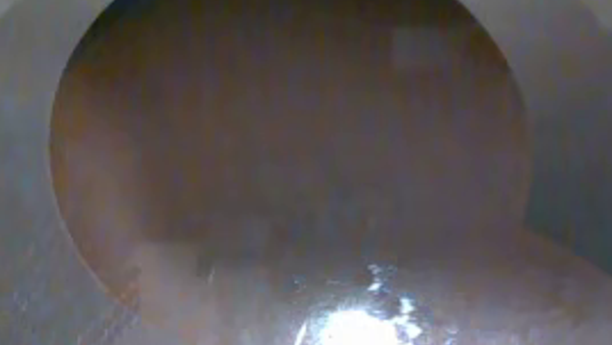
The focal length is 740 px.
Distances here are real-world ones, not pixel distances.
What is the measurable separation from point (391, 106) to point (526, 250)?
2.2cm

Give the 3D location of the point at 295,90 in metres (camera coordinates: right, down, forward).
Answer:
(-0.001, -0.008, 0.072)

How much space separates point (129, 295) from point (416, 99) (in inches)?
1.47

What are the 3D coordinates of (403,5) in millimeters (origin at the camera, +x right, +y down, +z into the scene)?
(9, -16, 69)

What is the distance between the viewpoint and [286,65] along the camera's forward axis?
0.235 feet

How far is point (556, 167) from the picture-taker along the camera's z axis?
2.98 inches

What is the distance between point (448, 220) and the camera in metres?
0.077

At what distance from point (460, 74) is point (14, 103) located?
4.4cm

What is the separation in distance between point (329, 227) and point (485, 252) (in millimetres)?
17

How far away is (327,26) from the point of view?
0.070 meters

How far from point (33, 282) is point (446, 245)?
45 millimetres

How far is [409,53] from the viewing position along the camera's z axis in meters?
0.071

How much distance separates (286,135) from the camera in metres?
0.074

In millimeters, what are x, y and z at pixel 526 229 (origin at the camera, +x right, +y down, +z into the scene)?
(23, 6, 78)

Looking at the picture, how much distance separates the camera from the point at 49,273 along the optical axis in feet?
0.262

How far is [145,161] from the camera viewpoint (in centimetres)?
7.5

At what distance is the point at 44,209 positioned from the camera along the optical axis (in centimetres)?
7.7

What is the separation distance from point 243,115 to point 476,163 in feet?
0.078
